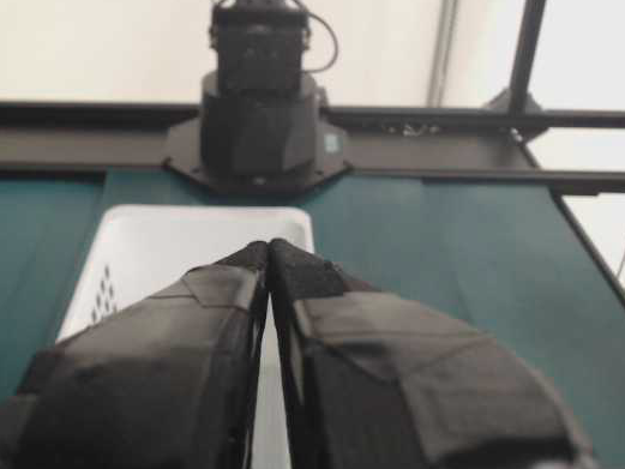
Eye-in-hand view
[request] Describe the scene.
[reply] Two gripper fingers wrapped in dark tape reach forward over a teal work surface. A white tray or basket with slots in it lies partly beneath them. Behind it, a black robot arm base is mounted on a dark metal rail, with a pale backdrop beyond.
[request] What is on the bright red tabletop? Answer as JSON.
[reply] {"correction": "the tabletop is teal, not red", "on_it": "a white slotted tray"}
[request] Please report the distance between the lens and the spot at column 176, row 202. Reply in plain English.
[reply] The z-distance from the camera to the spot at column 176, row 202 is 74.0 cm.
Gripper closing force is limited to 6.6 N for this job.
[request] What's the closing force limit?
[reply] 6.6 N
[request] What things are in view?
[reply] Two taped gripper fingers, a white slotted tray, a teal work surface, a black robot arm base with a cable, and dark metal framing.
